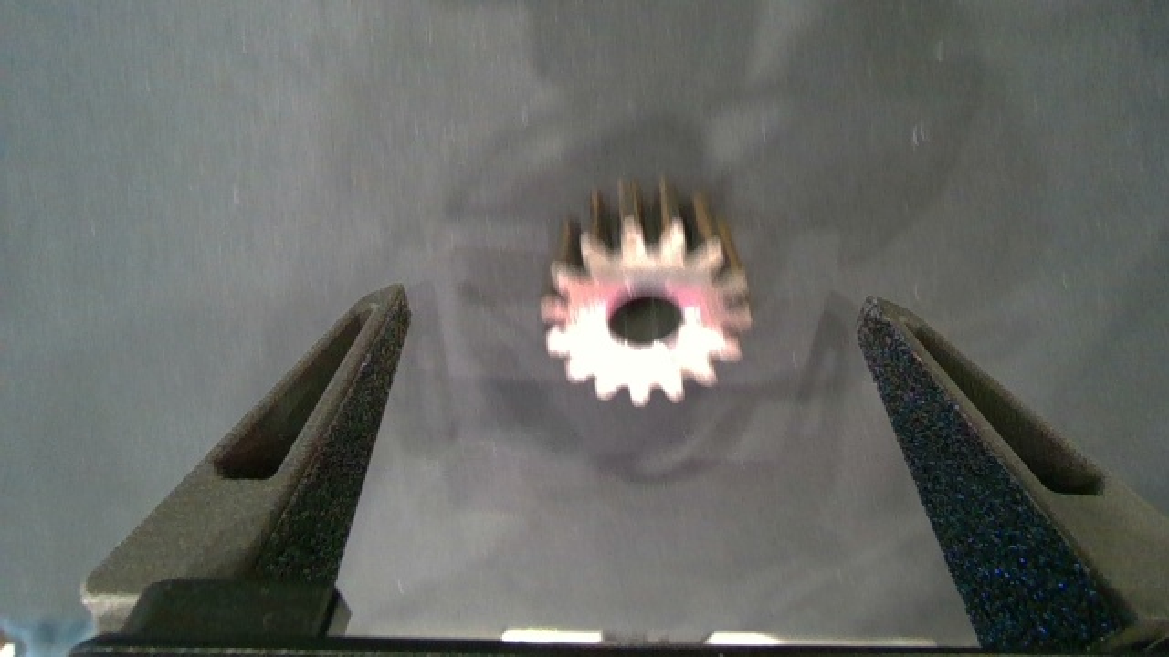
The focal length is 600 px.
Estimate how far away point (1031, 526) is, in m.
0.08
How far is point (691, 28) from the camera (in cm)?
11.1
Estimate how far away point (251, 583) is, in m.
0.06
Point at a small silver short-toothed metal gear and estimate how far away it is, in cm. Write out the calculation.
Location: (643, 309)
Edge pixels: (632, 182), (653, 387)
Size in the image = √((653 − 632)² + (387 − 182)²) = 206 px
True size ≈ 4.5 cm
Depth = focal length × true size ÷ size in the image = 600 × 4.5 ÷ 206 = 13.1 cm
